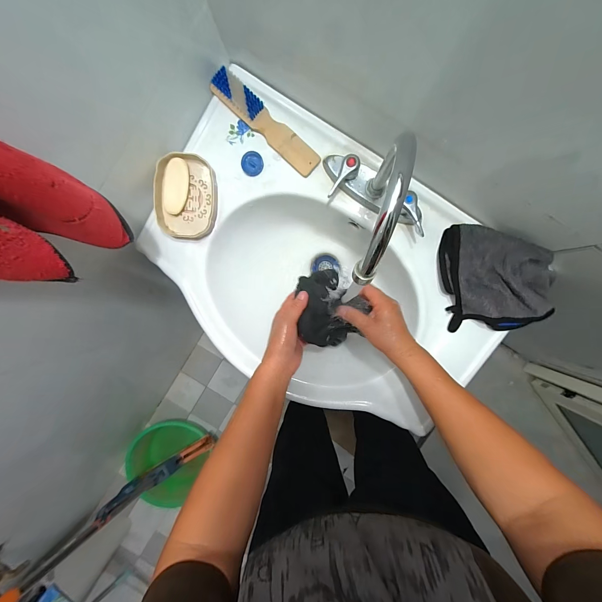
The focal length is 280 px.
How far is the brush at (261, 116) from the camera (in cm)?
45.7
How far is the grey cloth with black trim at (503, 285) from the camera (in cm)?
44.5
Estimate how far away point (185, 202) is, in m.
0.46
